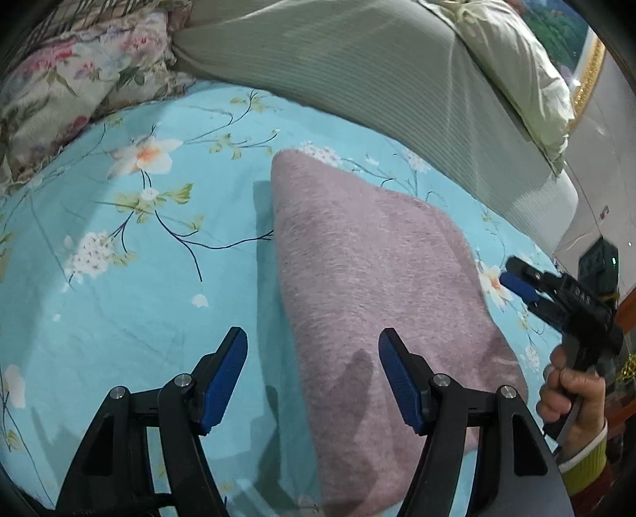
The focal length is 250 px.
Under 70 millimetres from the camera, the turquoise floral bed sheet at pixel 119,298? (Y/N) -> N
Need depth of the long grey-green striped bolster at pixel 357,59 from the camera. A rough figure will do. -> Approx. 330 millimetres
Tell me: the point at 349,393 or the point at 259,370, which is nearer the camera? -> The point at 349,393
